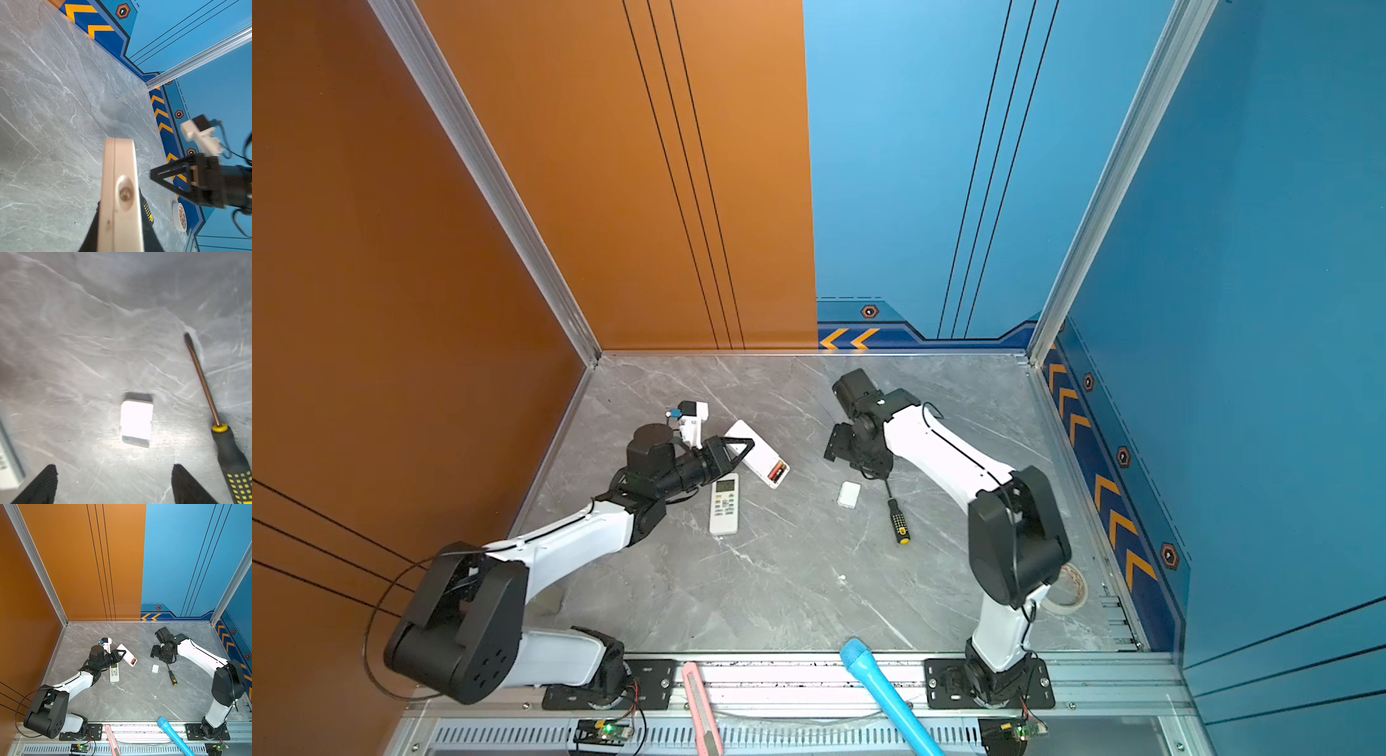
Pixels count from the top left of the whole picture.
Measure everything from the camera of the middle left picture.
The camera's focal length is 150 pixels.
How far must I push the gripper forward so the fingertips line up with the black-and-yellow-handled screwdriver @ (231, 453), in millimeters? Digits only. 48
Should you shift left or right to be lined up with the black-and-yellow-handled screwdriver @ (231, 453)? right
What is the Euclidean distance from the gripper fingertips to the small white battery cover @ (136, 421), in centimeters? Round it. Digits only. 10
